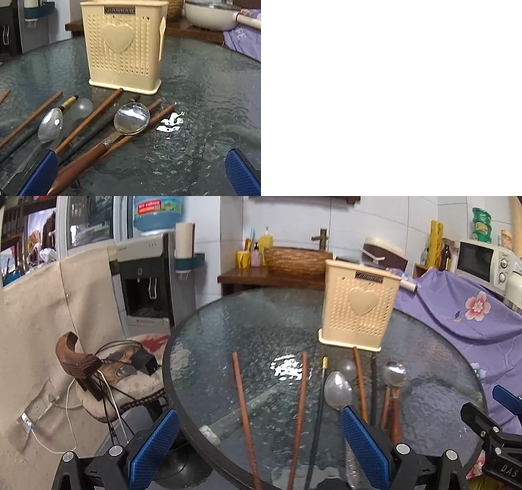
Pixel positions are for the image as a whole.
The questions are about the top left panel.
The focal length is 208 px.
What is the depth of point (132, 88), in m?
0.374
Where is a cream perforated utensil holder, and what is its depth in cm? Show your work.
Location: (125, 44)
Opposite edges: (85, 44), (162, 47)
Span in the image = √((162 - 85)² + (47 - 44)²) = 77 px
True span ≈ 13.6 cm
Distance = focal length × true span / span in the image = 208 × 13.6 / 77 = 36.7 cm
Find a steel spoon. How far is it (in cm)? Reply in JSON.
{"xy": [52, 128], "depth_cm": 25.3}
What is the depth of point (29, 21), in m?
0.886
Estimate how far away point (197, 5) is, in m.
0.853
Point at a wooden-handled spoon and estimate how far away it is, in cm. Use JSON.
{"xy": [130, 118], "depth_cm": 26.3}
